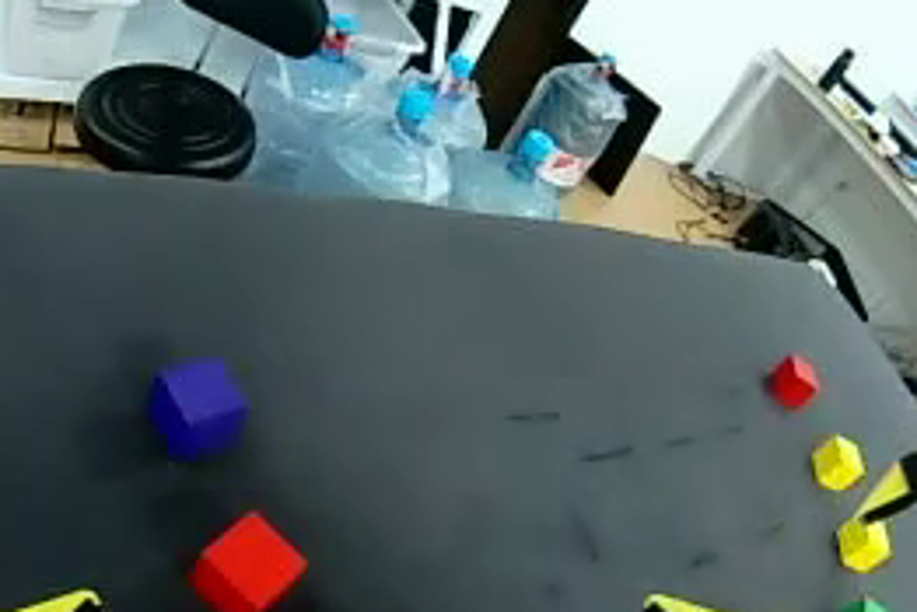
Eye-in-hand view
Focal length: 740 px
[request] Measured side to side, is the end blue cube at (201, 407) larger than 1.5 centimetres? Reply YES or NO.
[reply] YES.
[request] Okay, the red cube at (246, 568) versus the end blue cube at (201, 407): which one's closer to the camera?
[reply] Looks like the red cube.
